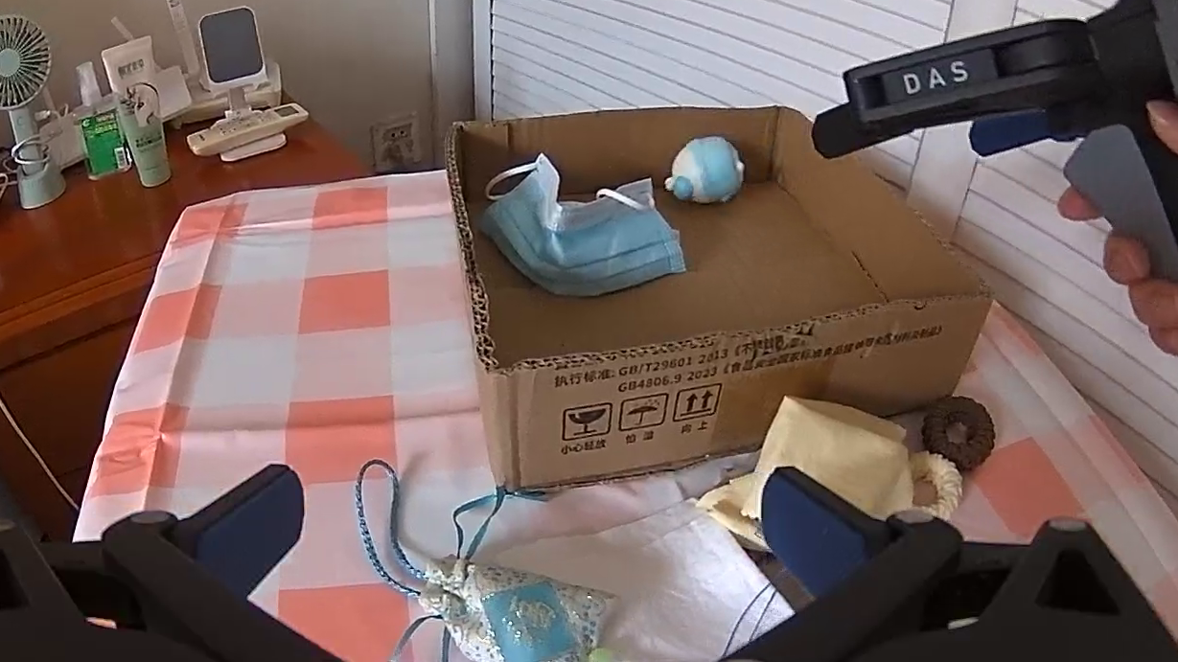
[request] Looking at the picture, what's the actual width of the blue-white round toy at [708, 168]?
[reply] 0.051 metres.
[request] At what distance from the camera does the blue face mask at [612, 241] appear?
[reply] 0.395 metres.
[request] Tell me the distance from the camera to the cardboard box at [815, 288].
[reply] 0.410 metres.
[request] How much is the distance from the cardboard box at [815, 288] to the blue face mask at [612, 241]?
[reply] 0.130 metres.
